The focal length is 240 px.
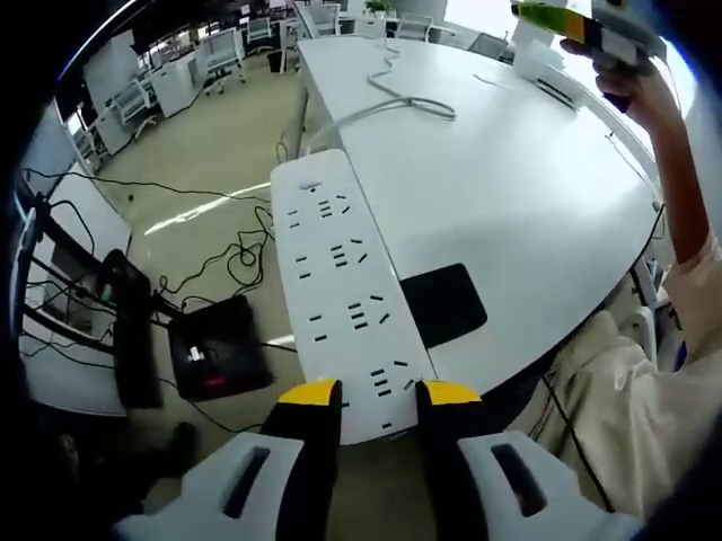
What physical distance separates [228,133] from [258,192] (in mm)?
934

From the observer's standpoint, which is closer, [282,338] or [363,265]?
[363,265]

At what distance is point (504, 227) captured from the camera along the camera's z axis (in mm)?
201

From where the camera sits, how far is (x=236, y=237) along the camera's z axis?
39.52 inches

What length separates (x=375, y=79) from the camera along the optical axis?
1.116 ft

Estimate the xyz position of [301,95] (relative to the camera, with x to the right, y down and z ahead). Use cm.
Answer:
(-27.5, -66.1, 67.2)

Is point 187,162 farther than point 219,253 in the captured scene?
Yes

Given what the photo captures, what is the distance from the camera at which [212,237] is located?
1.00 m

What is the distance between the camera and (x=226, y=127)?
4.773 feet

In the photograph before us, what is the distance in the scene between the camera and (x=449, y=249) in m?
0.18

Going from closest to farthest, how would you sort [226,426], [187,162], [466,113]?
[466,113] → [226,426] → [187,162]

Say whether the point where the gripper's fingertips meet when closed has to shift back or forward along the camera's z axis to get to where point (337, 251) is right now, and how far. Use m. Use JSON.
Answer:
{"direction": "forward", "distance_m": 0.033}

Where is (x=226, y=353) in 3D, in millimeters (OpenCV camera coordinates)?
(-568, 309, 735)

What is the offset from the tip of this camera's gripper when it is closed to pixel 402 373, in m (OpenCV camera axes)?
(0.018, 0.008, 0.003)

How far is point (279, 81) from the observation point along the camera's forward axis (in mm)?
1946

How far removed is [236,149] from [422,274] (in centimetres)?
176.6

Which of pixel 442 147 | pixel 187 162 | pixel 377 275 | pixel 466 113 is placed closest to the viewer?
pixel 377 275

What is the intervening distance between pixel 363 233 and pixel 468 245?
8.9 cm

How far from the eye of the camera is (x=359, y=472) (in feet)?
1.92

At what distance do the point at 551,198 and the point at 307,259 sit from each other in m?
0.30

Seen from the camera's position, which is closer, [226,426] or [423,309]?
[423,309]

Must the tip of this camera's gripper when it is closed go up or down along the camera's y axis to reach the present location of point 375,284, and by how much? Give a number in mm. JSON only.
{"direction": "up", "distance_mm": 43}

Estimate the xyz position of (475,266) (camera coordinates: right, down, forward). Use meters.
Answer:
(0.080, -0.004, 0.178)

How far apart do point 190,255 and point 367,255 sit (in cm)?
123.0

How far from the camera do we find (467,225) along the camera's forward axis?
0.20 meters

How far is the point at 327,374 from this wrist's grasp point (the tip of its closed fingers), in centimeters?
2.6

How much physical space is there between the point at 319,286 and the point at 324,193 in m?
0.08
